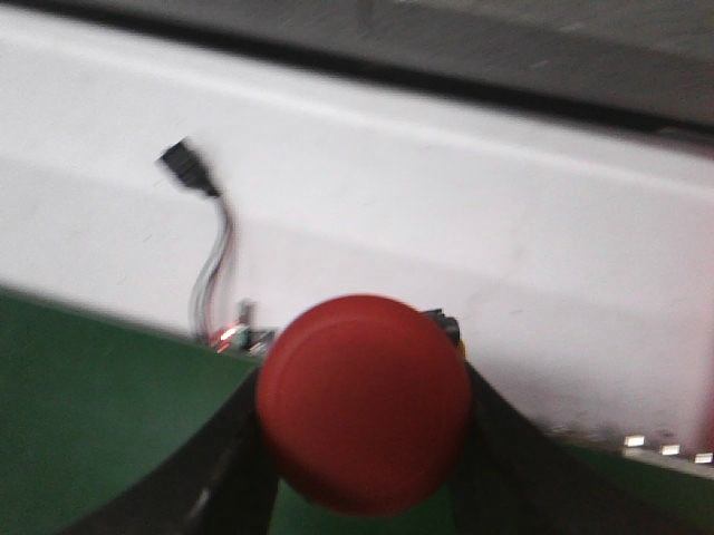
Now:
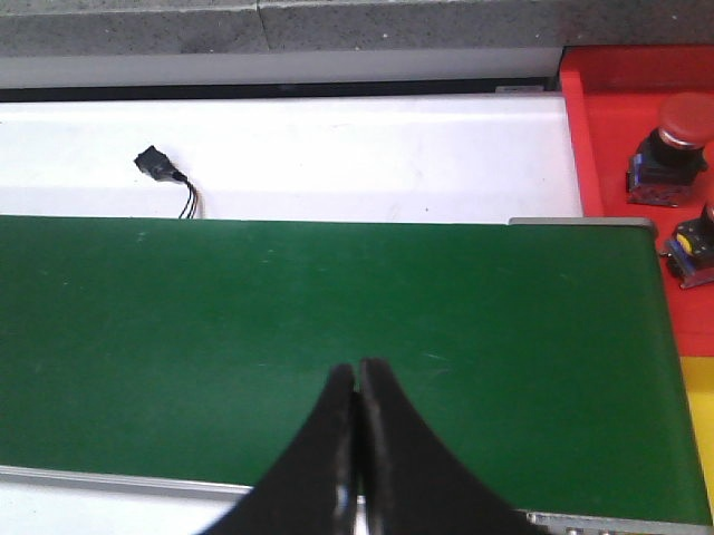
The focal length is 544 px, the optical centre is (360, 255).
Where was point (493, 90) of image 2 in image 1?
[654, 131]
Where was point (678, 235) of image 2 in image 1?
out of view
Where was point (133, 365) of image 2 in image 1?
out of view
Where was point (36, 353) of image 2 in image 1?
[16, 497]
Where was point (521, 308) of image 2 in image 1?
out of view
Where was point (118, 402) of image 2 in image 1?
out of view
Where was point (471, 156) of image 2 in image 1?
[599, 242]
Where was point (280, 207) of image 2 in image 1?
[333, 267]
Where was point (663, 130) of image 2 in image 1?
out of view
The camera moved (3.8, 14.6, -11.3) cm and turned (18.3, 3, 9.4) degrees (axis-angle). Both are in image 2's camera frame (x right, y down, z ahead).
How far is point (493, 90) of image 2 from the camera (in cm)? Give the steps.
In image 1: (654, 131)
Lens distortion: small
Corrected for the turn = (654, 131) rotated by (-18.3, -3, -9.4) degrees = (601, 266)
Disparity in y = 266 - 90 = 176 px
Pixels from centre = 266 - 255 = 11 px
Depth = (focal length * move down - pixels from centre * move ahead) / disparity = (544 * 14.6 - 11 * (-11.3)) / 176 = (7942.4 - (-124.3)) / 176 = 8066.7 / 176 = 45.8 cm
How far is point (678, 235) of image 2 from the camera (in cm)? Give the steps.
In image 1: out of view, so can't triangulate
Depth by eye: about 32.4 cm
